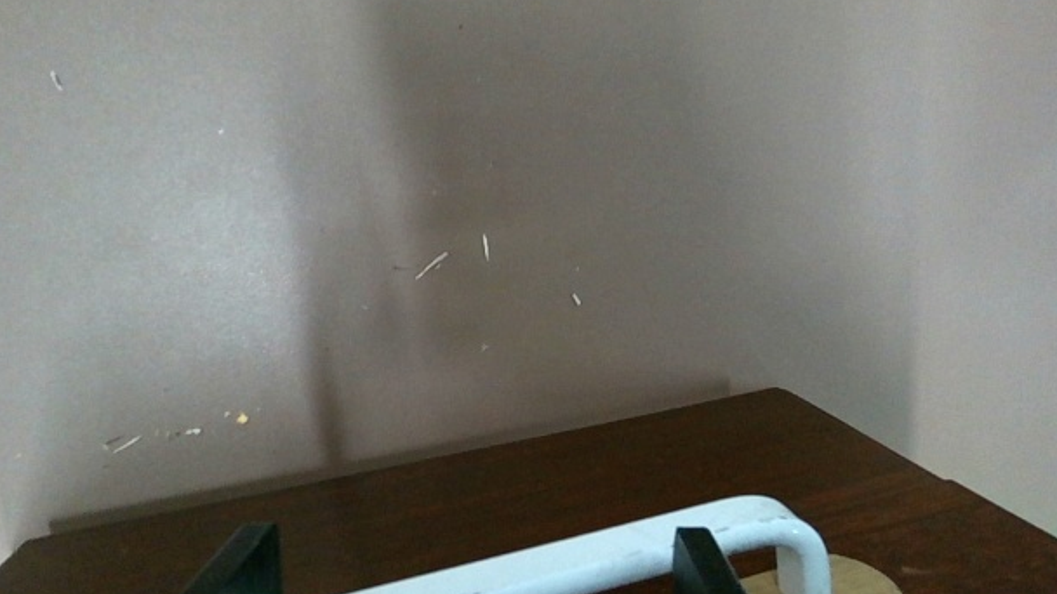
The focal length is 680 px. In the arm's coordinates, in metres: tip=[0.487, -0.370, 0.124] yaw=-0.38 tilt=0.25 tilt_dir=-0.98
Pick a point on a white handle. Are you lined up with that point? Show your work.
White handle: at (531, 584)
Going straight down, the gripper lands at: (475, 545)
Error right in the picture ≈ 0.010 m
Error up in the picture ≈ -0.004 m
Picture right, in the arm's axes = (cos(yaw), sin(yaw)) = (cos(-0.38), sin(-0.38)) = (0.929, -0.371)
Picture up, in the arm's axes = (-sin(yaw), cos(yaw)) = (0.371, 0.929)
Move = error right × picture right + error up × picture up = 0.010 × (0.929, -0.371) + (-0.004) × (0.371, 0.929) = (0.008, -0.007) m
Goal = tip + move = (0.487, -0.370) + (0.008, -0.007) = (0.495, -0.377) m
Length of the move = √(0.008² + (-0.007)²) = 0.011 m
Lined up (within 0.02 m)? 0.011 < 0.02, so yes
